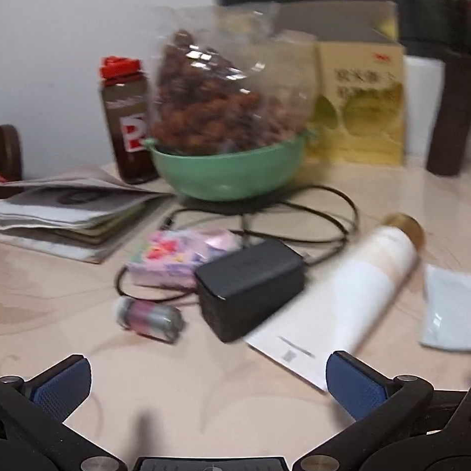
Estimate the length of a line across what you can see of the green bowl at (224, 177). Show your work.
True size ≈ 14.7 cm
Edge pixels: (158, 170), (298, 168)
Size in pixels = sqrt((298 - 158)^2 + (170 - 168)^2) = 140 px
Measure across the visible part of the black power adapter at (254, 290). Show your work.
True size ≈ 4.8 cm
Edge pixels: (235, 251), (267, 317)
Size in pixels = sqrt((267 - 235)^2 + (317 - 251)^2) = 73 px
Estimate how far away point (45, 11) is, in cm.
52.8
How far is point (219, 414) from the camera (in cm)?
19.3
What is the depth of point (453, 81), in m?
0.337
